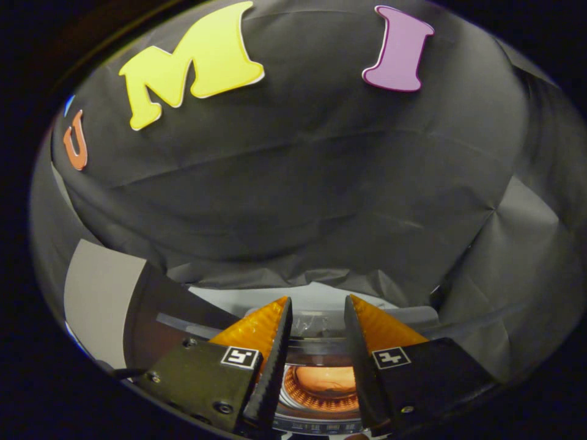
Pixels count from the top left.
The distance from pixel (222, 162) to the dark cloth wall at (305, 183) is 22.0 cm.
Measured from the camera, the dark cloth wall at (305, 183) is 50.0 cm away.
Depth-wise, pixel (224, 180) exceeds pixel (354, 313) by 37.1 cm.
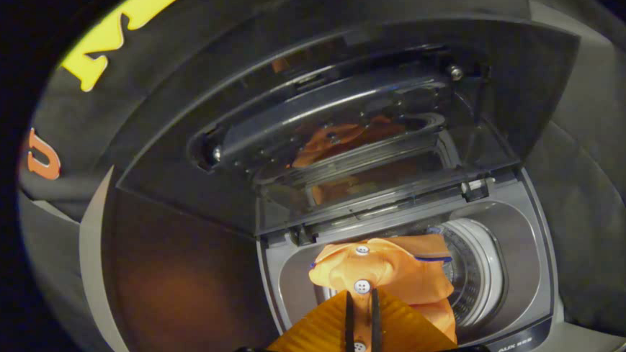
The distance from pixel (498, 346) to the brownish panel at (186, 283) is 41.1 cm.
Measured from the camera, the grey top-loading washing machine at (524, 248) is 19.2 cm away.
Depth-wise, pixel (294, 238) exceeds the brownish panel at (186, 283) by 9.4 cm.
